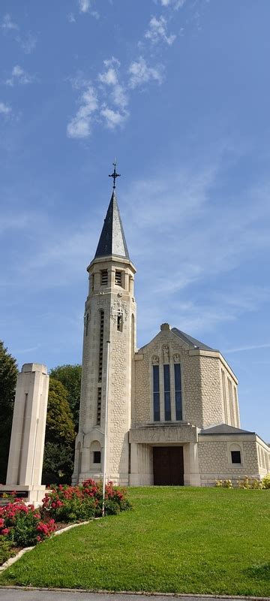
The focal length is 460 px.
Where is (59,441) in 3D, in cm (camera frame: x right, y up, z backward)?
(-624, -1164, -3778)

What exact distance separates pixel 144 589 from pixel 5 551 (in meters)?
4.32

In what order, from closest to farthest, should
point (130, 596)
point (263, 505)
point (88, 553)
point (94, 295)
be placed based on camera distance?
point (130, 596)
point (88, 553)
point (263, 505)
point (94, 295)

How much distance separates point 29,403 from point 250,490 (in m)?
13.5

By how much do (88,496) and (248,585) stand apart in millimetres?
9109

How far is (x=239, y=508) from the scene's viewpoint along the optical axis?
16953 mm

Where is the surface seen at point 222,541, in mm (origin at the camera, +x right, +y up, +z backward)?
(2162, -5947, -11297)

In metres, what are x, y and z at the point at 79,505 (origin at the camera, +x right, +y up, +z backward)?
(-1.86, -6.83, -15.21)

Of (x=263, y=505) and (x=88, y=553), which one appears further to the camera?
(x=263, y=505)

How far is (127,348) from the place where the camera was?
35906mm

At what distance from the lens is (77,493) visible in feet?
53.5

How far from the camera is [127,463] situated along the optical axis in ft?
107

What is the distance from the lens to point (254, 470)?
30219 millimetres

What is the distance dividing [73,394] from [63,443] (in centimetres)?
915

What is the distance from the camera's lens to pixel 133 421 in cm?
3531

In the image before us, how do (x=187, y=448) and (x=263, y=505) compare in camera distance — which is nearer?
(x=263, y=505)

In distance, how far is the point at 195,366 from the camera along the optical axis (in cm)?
3516

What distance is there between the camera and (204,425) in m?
33.3

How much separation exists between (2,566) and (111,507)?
19.3 ft

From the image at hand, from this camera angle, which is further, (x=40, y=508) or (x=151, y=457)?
(x=151, y=457)

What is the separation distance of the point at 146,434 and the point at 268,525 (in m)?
20.2

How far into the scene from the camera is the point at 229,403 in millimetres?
41000

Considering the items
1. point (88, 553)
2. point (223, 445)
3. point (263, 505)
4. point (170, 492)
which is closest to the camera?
point (88, 553)
